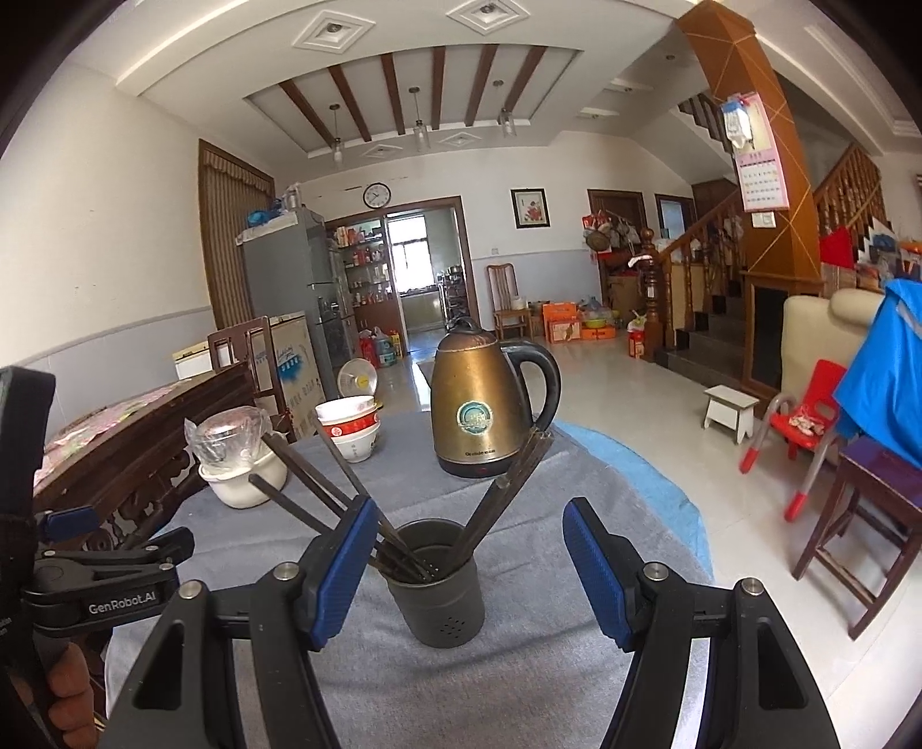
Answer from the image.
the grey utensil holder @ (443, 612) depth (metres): 0.248
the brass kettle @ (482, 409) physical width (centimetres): 20.1
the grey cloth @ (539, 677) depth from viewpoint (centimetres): 22.3
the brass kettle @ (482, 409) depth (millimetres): 514
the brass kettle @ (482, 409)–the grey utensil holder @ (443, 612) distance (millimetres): 313
